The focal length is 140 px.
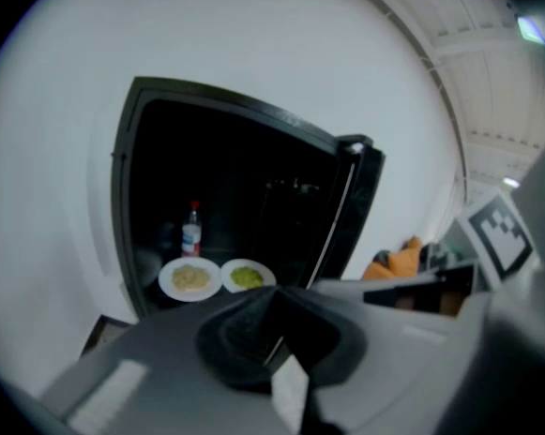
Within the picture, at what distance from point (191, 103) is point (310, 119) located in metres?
0.540

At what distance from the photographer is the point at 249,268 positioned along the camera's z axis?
0.399 meters

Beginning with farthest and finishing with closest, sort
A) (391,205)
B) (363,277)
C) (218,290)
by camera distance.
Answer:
(363,277) > (391,205) > (218,290)

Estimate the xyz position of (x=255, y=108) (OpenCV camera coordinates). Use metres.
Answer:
(-0.023, -0.148, 0.162)

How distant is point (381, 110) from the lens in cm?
59.2

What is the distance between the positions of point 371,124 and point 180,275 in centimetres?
107.0

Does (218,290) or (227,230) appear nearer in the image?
(218,290)

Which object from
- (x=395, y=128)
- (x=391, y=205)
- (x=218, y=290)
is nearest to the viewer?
(x=218, y=290)

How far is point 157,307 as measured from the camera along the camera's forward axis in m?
0.235

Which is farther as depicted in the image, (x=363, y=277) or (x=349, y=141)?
(x=363, y=277)

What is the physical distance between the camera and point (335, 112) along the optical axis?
21.11 inches

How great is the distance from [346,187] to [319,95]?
54.5 cm

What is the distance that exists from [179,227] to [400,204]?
1440mm

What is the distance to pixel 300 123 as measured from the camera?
0.188 metres

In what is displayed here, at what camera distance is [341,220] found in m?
0.231

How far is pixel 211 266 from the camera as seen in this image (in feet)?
1.184

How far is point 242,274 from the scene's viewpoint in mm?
367

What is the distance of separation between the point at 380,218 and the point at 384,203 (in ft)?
0.369

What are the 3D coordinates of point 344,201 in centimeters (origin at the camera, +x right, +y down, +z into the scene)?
(13.7, -3.1, 24.9)

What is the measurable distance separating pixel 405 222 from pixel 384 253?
0.417 meters

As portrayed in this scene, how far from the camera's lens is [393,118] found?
0.635 meters

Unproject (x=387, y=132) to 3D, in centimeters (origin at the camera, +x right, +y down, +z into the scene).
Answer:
(72.3, -53.6, 65.5)

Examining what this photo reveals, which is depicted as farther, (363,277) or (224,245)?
(363,277)
